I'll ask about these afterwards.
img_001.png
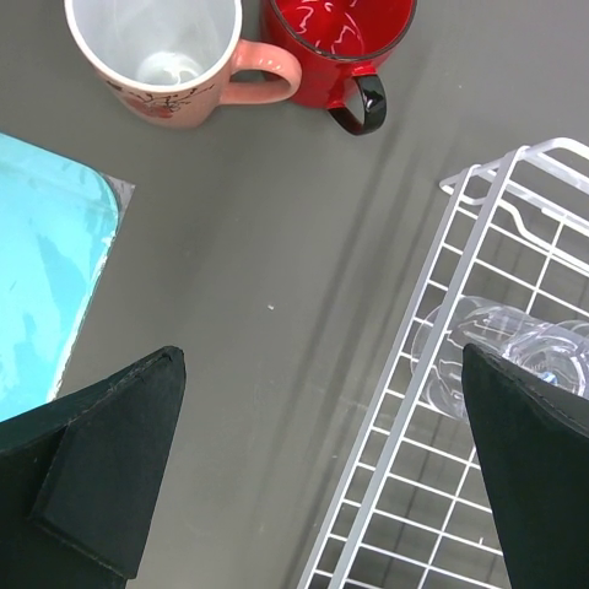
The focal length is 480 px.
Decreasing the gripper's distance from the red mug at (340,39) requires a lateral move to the right.
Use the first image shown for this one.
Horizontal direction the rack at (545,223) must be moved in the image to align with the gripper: left.
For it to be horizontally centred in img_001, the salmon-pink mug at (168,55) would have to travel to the right.
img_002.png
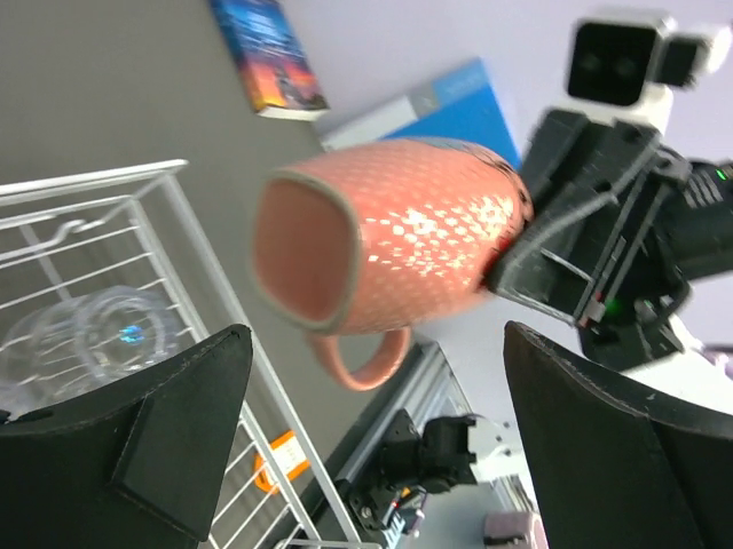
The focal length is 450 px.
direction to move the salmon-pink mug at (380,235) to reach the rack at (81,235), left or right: left
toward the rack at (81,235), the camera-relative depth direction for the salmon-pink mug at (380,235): farther
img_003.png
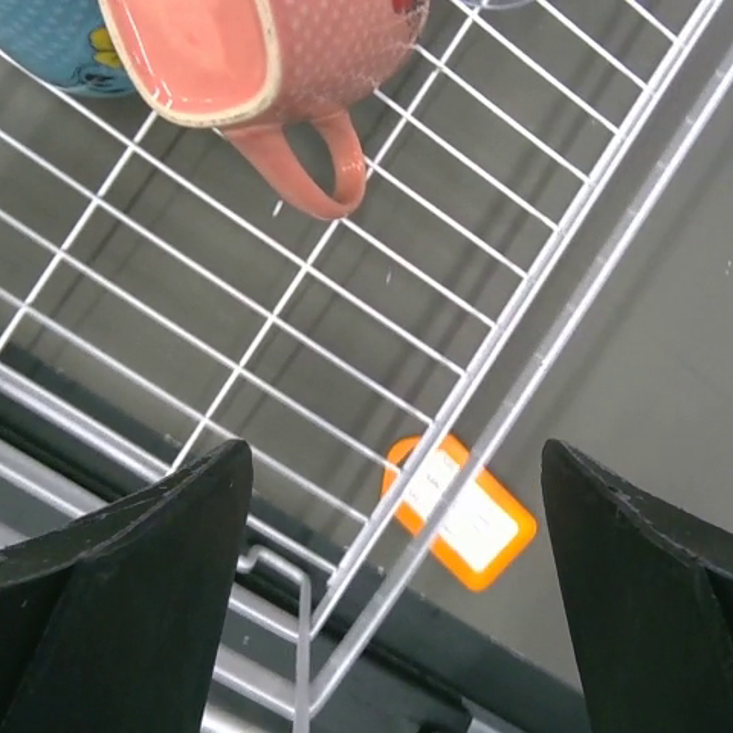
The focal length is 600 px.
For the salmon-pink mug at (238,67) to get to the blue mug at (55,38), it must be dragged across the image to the left.
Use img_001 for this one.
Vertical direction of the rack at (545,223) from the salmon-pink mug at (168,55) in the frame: down
